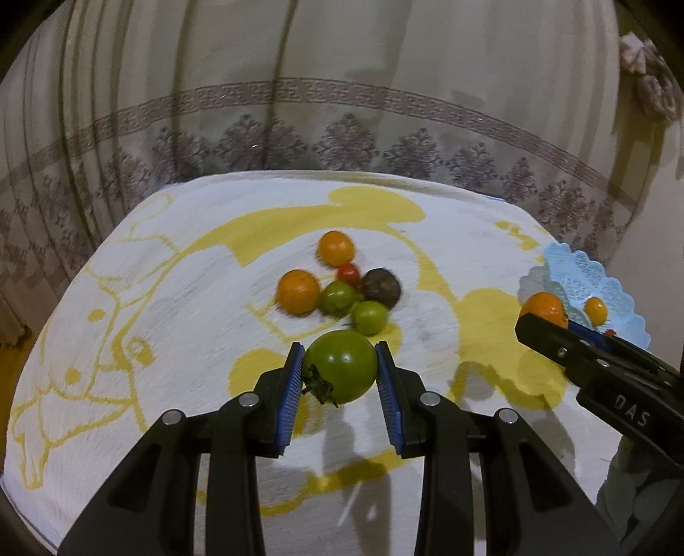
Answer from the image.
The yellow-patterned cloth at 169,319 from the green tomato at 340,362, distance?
17.9 centimeters
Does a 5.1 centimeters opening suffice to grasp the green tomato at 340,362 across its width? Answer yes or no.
Yes
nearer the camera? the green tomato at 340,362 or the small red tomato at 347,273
The green tomato
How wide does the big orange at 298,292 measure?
3.6 centimeters
